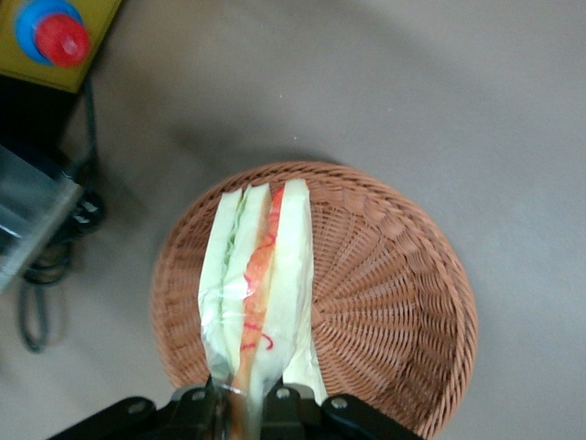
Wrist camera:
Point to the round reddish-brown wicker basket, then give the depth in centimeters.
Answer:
(385, 293), 33.1 cm
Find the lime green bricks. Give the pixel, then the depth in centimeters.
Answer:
I'd need a view that shows the lime green bricks, and this one doesn't.
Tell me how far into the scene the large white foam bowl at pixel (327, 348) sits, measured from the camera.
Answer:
I can't find the large white foam bowl in this picture.
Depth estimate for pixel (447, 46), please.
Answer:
30.5 cm
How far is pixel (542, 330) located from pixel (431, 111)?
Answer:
22.2 cm
